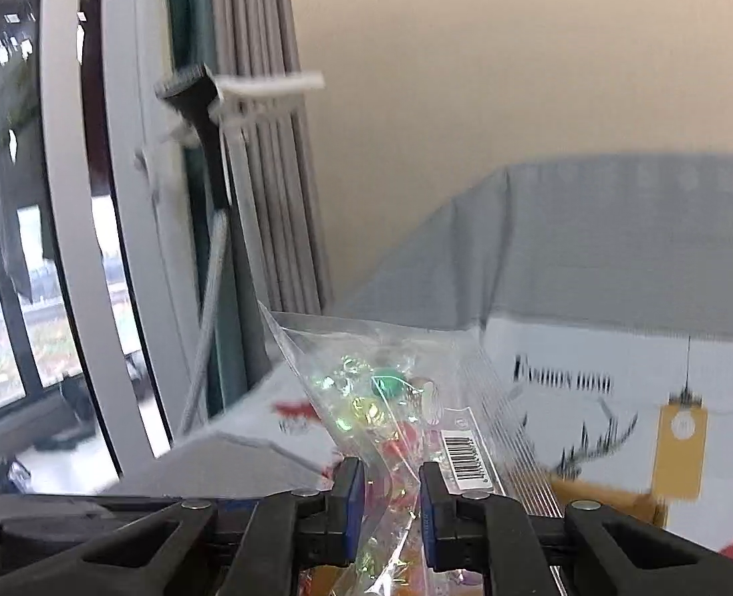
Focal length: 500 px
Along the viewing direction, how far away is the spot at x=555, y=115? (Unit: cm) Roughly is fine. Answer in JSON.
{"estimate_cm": 78}

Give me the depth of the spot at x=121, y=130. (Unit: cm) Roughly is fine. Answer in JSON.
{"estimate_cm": 101}

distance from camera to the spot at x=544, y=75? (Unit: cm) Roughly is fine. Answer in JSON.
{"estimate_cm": 77}

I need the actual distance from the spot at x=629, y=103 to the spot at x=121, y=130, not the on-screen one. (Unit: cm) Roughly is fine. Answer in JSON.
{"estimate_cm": 103}

